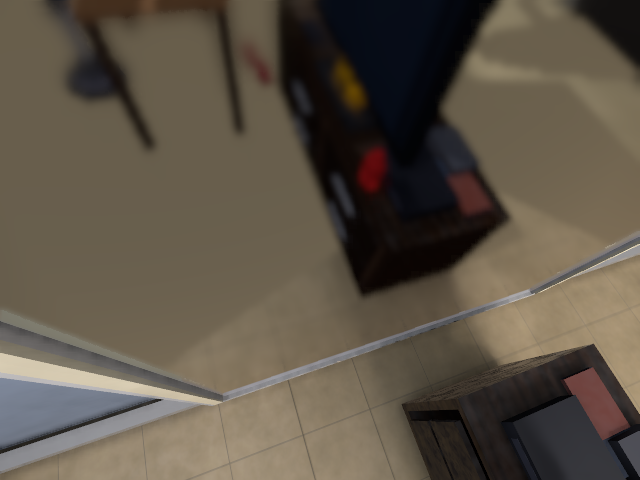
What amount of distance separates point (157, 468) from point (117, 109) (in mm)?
1592

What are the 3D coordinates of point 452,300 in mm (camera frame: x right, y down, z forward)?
(377, 172, 982)

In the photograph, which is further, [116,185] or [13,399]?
[13,399]

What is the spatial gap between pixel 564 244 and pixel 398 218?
2.096 ft

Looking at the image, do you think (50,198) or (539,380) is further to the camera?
(539,380)

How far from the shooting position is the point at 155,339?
420 mm

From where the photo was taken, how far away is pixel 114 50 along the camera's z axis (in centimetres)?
12.1

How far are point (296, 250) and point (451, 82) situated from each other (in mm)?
189

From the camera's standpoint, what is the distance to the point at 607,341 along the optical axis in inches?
67.75

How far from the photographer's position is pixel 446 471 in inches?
46.32

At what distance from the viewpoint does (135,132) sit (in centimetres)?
15.4

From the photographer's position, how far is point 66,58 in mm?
119

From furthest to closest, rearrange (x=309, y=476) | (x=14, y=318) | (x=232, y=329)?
(x=309, y=476) > (x=232, y=329) > (x=14, y=318)

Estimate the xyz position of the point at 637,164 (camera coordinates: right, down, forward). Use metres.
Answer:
(0.396, -0.094, 0.430)

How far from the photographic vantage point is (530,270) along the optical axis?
37.81 inches

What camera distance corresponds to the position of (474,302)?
3.988 feet

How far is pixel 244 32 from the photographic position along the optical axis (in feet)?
0.43

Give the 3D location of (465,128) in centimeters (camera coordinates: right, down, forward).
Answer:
(9.9, -7.6, 23.6)

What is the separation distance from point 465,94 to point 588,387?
3.995 feet

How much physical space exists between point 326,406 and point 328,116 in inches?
59.13

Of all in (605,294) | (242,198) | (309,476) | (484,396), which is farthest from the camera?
(605,294)

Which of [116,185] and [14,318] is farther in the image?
[14,318]

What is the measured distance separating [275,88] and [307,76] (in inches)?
0.61
